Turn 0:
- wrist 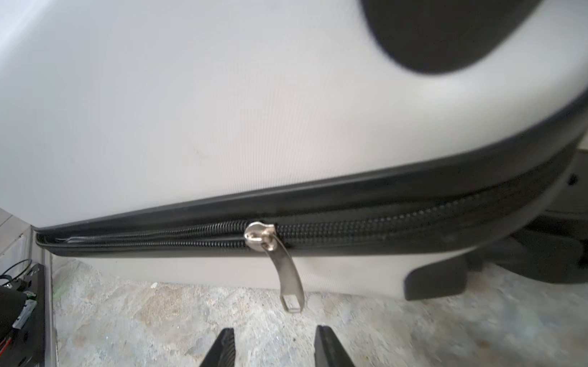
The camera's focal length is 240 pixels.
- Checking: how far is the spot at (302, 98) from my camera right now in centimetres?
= 6.2
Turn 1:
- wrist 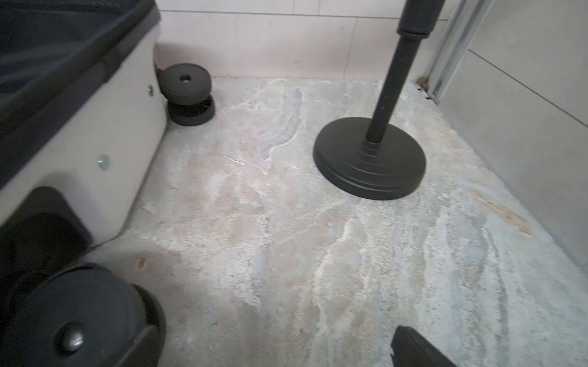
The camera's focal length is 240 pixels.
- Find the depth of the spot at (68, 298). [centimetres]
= 11.3
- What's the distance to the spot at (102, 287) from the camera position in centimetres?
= 11.9
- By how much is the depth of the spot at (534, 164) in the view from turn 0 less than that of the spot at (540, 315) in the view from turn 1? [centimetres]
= 11.4
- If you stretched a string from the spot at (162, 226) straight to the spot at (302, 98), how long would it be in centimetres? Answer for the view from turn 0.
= 9.6
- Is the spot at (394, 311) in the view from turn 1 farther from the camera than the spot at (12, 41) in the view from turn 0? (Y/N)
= Y
